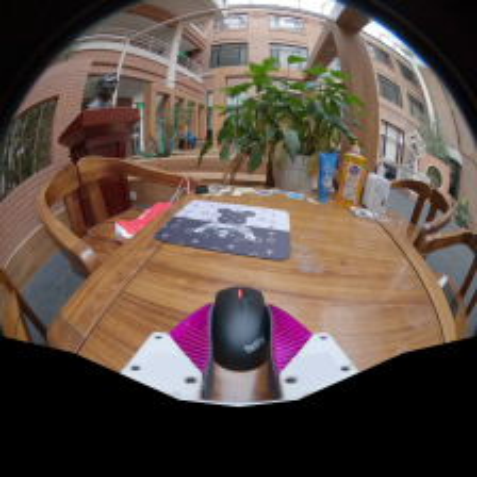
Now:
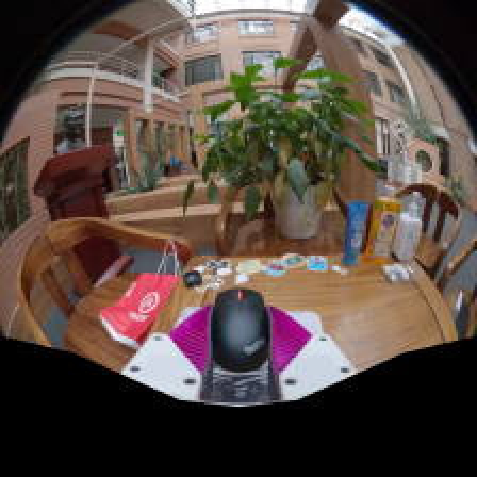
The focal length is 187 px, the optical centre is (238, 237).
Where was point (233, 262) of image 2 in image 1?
[233, 187]
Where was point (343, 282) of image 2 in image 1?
[313, 206]
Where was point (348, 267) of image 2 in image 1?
[320, 202]
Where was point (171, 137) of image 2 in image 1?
[189, 113]
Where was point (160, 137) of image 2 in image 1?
[179, 112]
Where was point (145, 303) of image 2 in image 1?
hidden
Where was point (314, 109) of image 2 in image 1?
[316, 97]
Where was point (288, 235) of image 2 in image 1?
hidden
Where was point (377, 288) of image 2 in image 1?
[342, 214]
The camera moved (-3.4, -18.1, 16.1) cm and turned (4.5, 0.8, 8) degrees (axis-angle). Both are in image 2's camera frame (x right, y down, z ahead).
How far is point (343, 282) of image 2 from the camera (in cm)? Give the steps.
Same point in image 1: (313, 206)
Lens distortion: too large to triangulate
Depth by eye ≈ 36.2 cm
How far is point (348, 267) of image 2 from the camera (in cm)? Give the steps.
Same point in image 1: (320, 202)
Lens distortion: too large to triangulate
Depth by eye ≈ 40.6 cm
